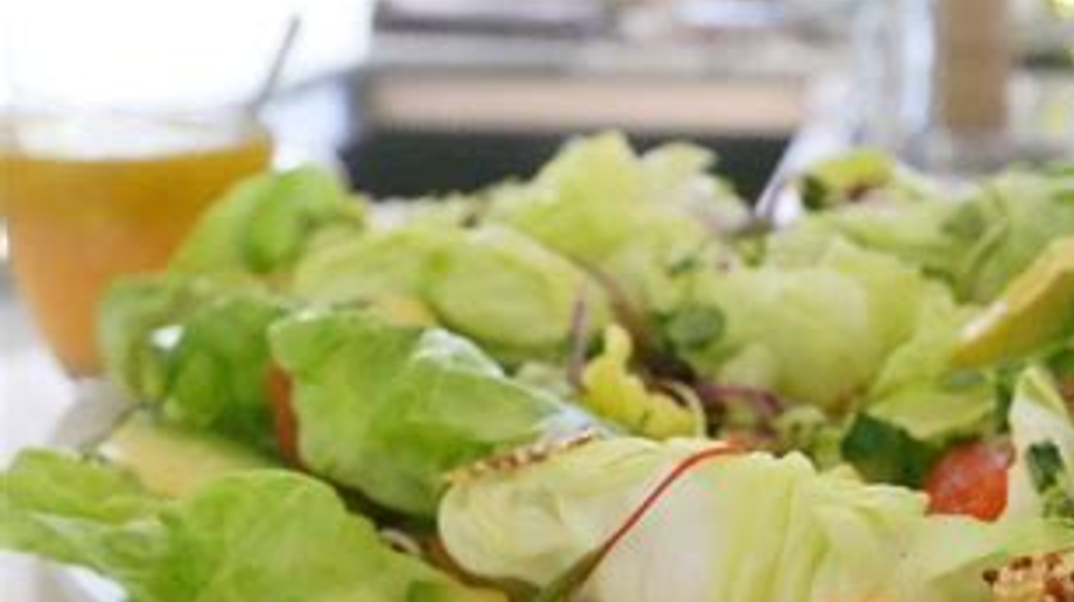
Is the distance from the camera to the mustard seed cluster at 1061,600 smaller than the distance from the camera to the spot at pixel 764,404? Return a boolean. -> true
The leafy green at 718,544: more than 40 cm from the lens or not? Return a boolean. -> true
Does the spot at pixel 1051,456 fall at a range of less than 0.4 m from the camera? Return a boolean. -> false
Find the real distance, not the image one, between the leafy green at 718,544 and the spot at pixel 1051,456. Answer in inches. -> 4.1 in
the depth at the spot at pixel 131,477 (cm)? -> 86.7 cm
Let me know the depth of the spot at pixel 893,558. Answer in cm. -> 76.2 cm
